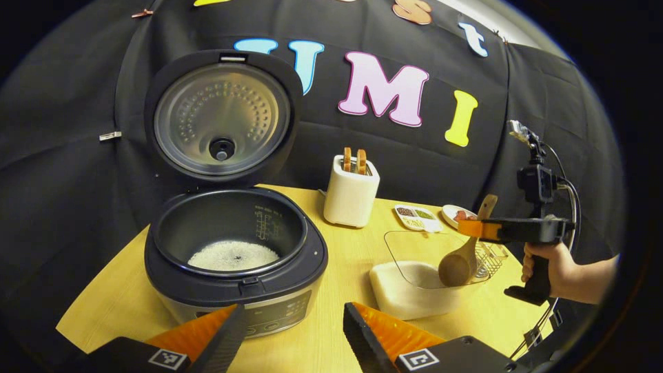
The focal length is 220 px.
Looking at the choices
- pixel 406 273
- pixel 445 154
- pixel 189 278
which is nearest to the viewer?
pixel 189 278

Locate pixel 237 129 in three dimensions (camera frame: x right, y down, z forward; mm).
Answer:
(-143, -105, 312)

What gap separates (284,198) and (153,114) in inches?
10.42

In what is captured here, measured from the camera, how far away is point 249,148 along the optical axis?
1.124ft

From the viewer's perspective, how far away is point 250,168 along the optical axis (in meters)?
0.357

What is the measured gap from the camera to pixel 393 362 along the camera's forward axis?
6.4cm

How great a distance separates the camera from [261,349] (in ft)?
0.710

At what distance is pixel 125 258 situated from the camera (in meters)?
0.286

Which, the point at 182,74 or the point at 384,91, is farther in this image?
the point at 384,91

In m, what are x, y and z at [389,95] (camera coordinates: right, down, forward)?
(0.234, -0.402, 0.773)

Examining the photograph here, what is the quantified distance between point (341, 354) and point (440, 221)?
62.9cm

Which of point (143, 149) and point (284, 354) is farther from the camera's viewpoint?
point (143, 149)

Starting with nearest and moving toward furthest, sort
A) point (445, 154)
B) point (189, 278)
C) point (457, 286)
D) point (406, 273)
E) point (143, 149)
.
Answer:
1. point (189, 278)
2. point (457, 286)
3. point (406, 273)
4. point (143, 149)
5. point (445, 154)

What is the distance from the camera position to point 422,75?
0.747 meters

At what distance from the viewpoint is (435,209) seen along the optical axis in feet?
2.667

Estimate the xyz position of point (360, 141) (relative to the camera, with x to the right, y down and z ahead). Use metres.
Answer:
(0.113, -0.196, 0.831)

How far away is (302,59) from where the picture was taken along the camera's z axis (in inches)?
27.03

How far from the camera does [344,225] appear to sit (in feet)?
1.968

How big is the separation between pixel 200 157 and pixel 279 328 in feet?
1.024

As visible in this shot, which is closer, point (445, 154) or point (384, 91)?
point (384, 91)

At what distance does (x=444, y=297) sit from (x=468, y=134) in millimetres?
862

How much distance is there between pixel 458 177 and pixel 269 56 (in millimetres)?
1005

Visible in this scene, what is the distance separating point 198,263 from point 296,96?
1.109ft
